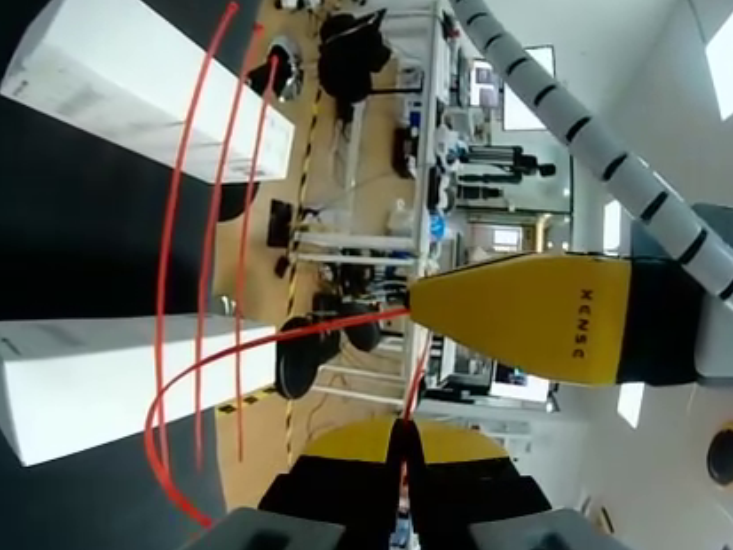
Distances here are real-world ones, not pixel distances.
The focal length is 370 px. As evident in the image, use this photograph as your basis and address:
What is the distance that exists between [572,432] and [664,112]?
3796mm

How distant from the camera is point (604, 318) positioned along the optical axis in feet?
0.206

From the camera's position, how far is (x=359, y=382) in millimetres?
3347

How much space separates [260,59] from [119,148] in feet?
5.205

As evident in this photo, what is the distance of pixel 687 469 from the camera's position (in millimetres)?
1535

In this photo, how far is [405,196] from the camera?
430.4cm

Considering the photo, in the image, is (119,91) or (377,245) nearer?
(119,91)

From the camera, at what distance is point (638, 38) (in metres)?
2.198

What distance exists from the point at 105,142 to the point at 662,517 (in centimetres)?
328.3

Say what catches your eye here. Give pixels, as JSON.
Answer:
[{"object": "strap", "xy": [201, 362]}]

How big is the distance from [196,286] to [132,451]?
203mm

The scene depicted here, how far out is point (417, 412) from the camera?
4.646m

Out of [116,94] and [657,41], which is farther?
[657,41]

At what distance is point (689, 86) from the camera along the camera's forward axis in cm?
177.2

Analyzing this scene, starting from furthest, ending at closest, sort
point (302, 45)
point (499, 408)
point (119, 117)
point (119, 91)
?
point (499, 408)
point (302, 45)
point (119, 117)
point (119, 91)

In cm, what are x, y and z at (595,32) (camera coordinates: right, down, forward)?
(199.0, -216.3, 234.7)

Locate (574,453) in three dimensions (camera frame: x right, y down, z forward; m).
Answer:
(2.540, 2.303, 3.801)

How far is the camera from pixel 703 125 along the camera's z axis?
5.493 ft
